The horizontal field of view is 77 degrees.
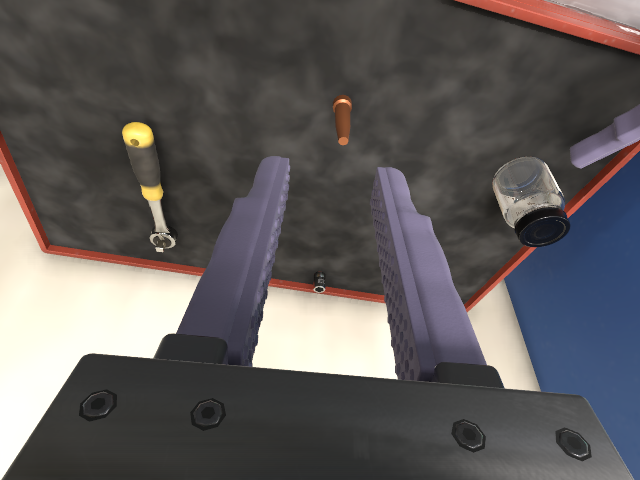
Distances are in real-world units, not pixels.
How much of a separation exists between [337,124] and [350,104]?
0.118ft

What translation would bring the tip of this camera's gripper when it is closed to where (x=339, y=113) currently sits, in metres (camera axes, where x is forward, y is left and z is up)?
(0.212, -0.014, 0.095)

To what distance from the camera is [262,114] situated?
0.41 m

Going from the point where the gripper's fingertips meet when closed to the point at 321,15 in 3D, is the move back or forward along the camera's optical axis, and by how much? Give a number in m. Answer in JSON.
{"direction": "forward", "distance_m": 0.172}

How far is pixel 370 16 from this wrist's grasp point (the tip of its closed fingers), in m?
0.24

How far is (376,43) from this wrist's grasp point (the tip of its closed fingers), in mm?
245

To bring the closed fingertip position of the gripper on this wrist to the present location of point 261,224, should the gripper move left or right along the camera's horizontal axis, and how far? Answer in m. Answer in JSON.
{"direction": "left", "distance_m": 0.022}

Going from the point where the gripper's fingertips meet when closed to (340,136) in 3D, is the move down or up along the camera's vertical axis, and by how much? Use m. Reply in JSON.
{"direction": "up", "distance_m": 0.068}

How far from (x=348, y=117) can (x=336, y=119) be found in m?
0.01

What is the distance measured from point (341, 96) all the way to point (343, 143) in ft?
0.20

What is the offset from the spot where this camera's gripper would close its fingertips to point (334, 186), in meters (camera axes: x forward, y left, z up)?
(0.321, -0.013, 0.041)

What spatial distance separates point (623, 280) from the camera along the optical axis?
0.53m

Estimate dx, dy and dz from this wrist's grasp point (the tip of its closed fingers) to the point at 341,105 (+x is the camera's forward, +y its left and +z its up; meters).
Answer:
(0.220, -0.016, 0.105)

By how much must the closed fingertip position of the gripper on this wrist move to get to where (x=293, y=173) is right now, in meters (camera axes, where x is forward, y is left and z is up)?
(0.307, 0.036, 0.054)

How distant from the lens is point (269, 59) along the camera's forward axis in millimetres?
368

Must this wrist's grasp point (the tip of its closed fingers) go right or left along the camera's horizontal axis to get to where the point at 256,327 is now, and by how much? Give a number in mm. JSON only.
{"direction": "left", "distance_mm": 20}

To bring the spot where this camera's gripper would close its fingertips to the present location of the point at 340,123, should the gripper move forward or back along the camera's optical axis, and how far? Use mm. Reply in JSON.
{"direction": "forward", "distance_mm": 203}

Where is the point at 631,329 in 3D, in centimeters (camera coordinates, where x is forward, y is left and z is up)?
(51.2, -39.8, -11.4)

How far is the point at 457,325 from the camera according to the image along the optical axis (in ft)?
0.29

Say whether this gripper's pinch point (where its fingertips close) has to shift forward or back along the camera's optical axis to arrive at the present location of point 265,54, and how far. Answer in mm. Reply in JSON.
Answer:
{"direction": "forward", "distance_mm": 199}
